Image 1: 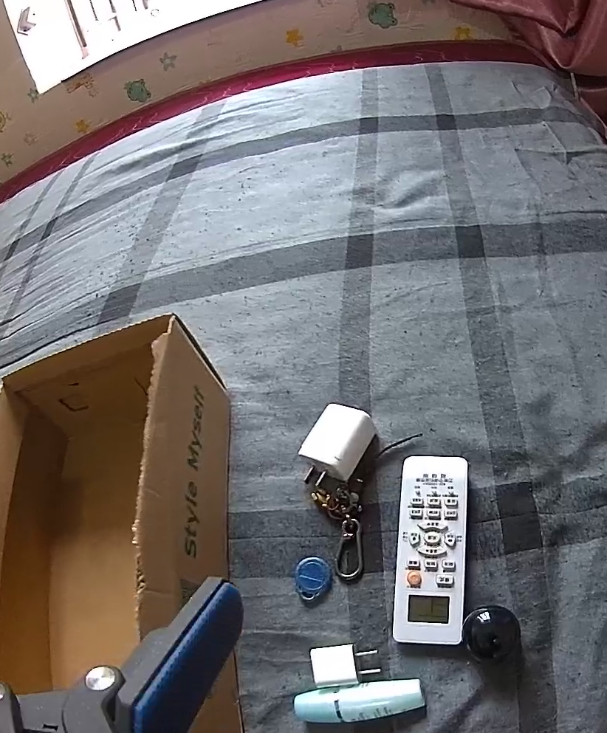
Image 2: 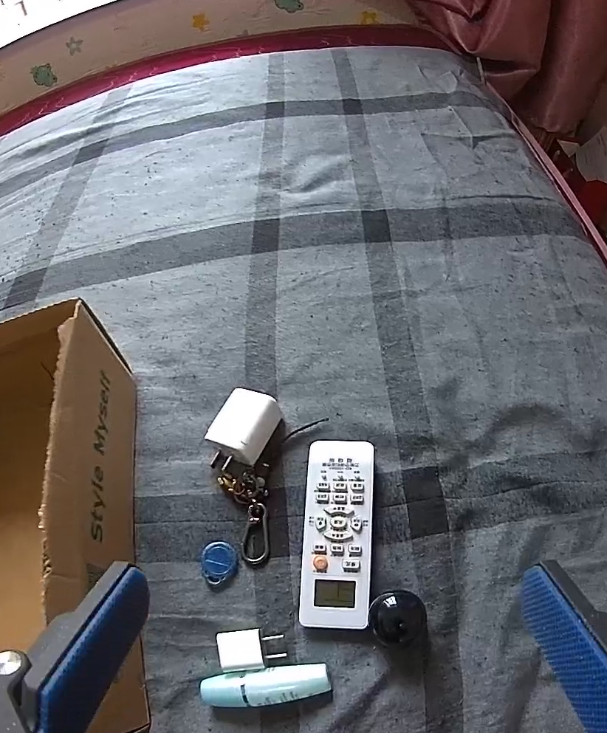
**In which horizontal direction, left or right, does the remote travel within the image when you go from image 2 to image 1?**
right

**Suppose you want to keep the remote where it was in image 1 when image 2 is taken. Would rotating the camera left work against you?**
no

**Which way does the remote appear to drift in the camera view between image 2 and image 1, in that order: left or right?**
right

